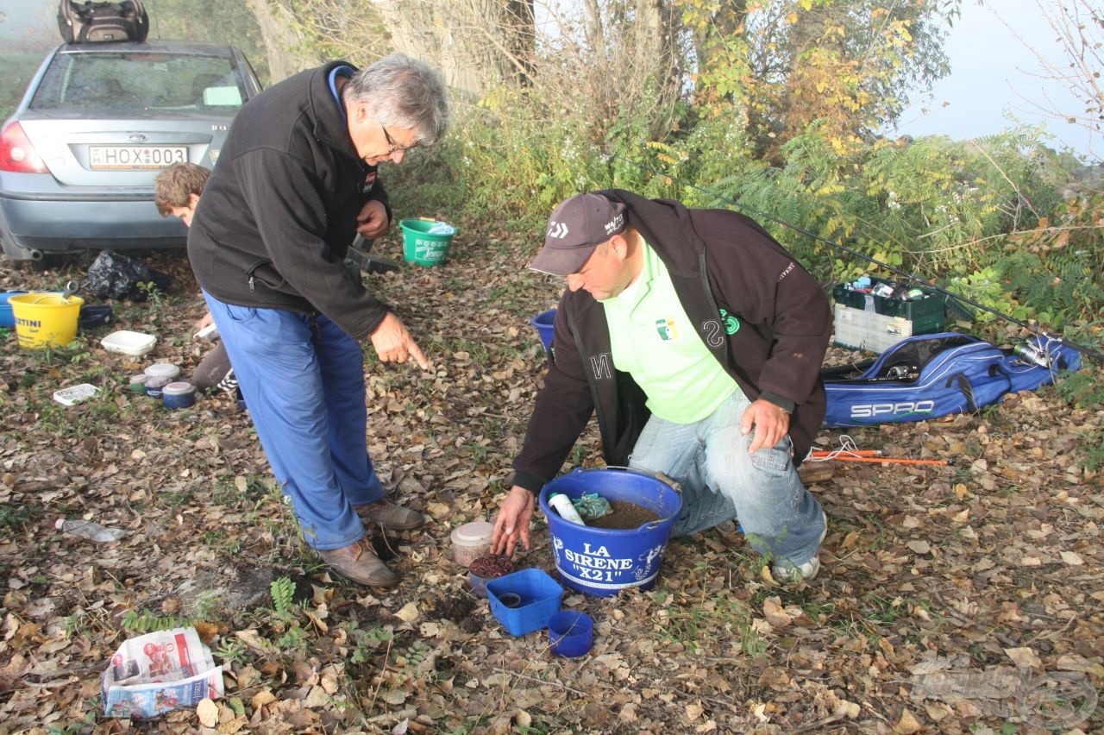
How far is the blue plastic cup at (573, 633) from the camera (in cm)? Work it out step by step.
Opposite edges: (570, 610), (570, 658)
Real size ~ 17.3 cm
Apparent size = 658 - 610 = 48 px
Focal length ~ 860 px
Depth = focal length * real size / apparent size = 860 * 17.3 / 48 = 310.0 cm
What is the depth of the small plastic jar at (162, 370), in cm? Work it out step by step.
Opposite edges: (144, 369), (180, 373)
Real size ~ 22.3 cm
Apparent size = sqrt((180 - 144)**2 + (373 - 369)**2) = 36 px
Depth = focal length * real size / apparent size = 860 * 22.3 / 36 = 532.7 cm
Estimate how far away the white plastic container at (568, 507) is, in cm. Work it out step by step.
Opposite edges: (551, 495), (584, 525)
Real size ~ 16.8 cm
Apparent size = sqrt((584 - 551)**2 + (525 - 495)**2) = 45 px
Depth = focal length * real size / apparent size = 860 * 16.8 / 45 = 321.1 cm
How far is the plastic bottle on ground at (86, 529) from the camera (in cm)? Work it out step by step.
Opposite edges: (55, 522), (122, 537)
Real size ~ 30.4 cm
Apparent size = sqrt((122 - 55)**2 + (537 - 522)**2) = 69 px
Depth = focal length * real size / apparent size = 860 * 30.4 / 69 = 378.9 cm
